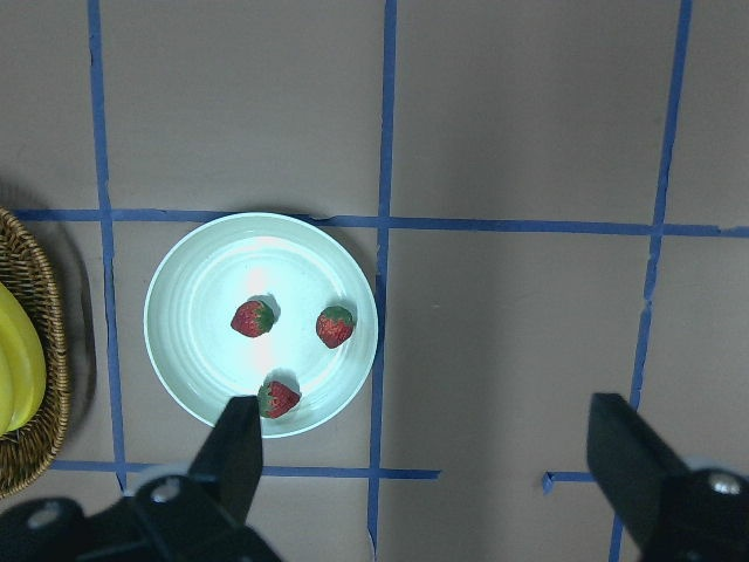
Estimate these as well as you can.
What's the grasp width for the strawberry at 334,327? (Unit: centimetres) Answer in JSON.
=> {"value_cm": 3.3}
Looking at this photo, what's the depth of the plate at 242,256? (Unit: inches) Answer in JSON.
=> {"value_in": 18.4}
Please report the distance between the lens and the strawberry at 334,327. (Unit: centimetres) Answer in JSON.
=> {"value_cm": 45.6}
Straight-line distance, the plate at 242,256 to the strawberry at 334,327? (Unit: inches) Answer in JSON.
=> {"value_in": 3.9}
